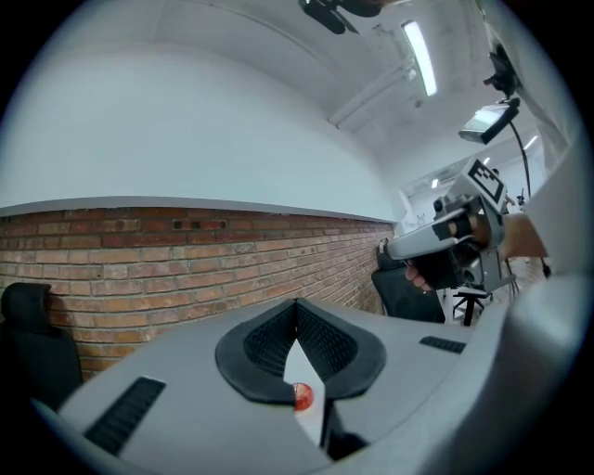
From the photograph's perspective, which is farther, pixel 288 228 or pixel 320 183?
pixel 320 183

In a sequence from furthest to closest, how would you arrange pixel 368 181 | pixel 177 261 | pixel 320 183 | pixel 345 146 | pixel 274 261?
pixel 368 181 → pixel 345 146 → pixel 320 183 → pixel 274 261 → pixel 177 261

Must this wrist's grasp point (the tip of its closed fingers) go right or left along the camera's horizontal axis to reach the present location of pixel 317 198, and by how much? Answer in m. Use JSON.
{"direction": "right", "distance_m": 0.137}

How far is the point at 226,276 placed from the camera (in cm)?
53.4

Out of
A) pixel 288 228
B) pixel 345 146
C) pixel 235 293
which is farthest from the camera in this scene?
pixel 345 146

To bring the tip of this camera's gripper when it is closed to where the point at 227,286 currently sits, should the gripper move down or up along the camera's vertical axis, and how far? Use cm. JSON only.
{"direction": "down", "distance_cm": 16.4}

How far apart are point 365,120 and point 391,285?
2.599 meters

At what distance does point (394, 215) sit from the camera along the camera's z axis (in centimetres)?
240.4

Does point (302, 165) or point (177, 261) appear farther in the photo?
point (302, 165)

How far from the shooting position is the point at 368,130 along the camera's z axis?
6.923 feet

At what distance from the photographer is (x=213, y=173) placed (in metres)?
0.467

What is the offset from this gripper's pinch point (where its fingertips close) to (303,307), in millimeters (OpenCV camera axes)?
(-2, 1, -15)

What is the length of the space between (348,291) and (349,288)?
0.032m

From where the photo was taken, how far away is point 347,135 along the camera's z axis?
1.870m

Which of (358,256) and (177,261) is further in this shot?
(358,256)

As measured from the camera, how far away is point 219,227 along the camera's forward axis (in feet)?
1.861

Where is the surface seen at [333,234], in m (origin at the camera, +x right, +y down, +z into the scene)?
(0.312, 0.004, 1.080)

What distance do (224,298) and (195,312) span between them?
0.409ft

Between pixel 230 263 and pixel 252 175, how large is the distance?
0.393 metres

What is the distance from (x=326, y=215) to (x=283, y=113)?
2.892 ft

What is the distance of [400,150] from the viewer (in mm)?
2355

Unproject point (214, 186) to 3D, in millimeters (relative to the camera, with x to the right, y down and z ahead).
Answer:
(-292, -173, 459)

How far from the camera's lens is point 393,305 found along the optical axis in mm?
813

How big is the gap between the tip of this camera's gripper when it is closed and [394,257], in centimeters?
11.5

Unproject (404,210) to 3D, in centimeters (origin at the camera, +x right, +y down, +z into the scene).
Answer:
(229.7, -49.5, 245.7)

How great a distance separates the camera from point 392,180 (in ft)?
8.553

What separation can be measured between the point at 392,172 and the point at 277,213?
3.155 m
